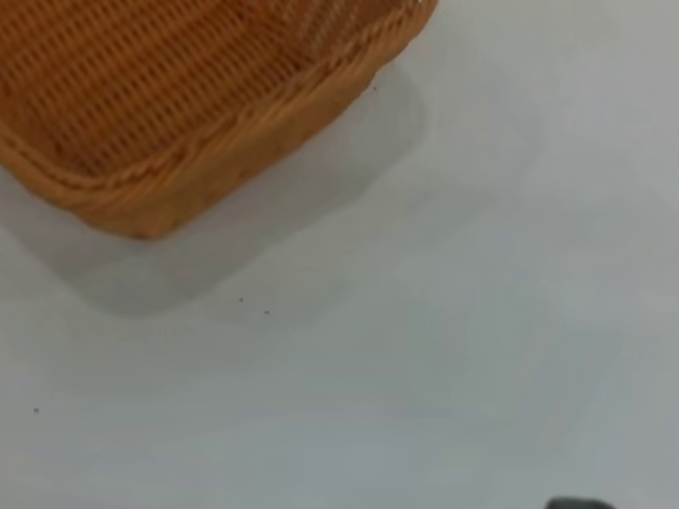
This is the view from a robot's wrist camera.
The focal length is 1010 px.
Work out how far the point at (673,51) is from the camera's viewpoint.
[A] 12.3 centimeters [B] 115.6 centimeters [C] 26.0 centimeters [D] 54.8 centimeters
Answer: [D]
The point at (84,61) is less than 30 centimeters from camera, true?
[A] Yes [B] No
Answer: [B]
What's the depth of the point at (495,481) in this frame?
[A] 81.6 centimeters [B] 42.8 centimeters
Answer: [B]
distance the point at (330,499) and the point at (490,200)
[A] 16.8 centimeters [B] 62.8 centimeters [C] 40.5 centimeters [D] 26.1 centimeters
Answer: [A]
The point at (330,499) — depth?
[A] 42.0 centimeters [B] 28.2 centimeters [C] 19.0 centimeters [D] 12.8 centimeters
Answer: [A]
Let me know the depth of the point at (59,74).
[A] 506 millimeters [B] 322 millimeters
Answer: [A]
